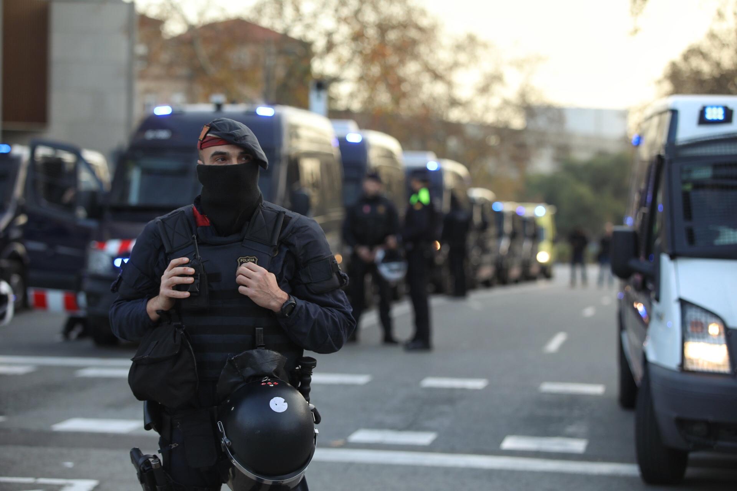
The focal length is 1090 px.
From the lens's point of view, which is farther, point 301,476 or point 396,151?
point 396,151

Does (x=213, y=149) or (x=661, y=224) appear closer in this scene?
(x=213, y=149)

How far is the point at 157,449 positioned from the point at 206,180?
13.8ft

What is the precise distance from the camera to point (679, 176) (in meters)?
6.71

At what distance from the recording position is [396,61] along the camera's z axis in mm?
31266

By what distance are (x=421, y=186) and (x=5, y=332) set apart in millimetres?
5847

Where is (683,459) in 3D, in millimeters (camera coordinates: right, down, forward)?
(1780, 1213, 6191)

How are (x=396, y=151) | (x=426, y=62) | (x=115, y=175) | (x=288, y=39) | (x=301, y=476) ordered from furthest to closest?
(x=426, y=62)
(x=288, y=39)
(x=396, y=151)
(x=115, y=175)
(x=301, y=476)

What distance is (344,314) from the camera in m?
3.69

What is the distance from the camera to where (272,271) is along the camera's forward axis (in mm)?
3588

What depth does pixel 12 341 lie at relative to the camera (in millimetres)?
13109

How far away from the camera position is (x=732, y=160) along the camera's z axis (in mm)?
6602

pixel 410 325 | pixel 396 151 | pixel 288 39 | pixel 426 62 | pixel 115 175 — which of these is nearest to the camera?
pixel 115 175

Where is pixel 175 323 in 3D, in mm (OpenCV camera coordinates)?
(-621, 251, 3516)

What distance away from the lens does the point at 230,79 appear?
34.6 metres

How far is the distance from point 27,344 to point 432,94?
3970 centimetres

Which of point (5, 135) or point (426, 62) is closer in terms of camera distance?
point (5, 135)

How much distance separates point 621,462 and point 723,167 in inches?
76.8

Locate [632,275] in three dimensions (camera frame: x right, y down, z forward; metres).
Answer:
(1.71, 0.20, 7.09)

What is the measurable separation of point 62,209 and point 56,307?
197cm

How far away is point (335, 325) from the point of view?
3.61m

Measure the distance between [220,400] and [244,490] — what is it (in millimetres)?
305

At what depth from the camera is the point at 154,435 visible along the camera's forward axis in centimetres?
756
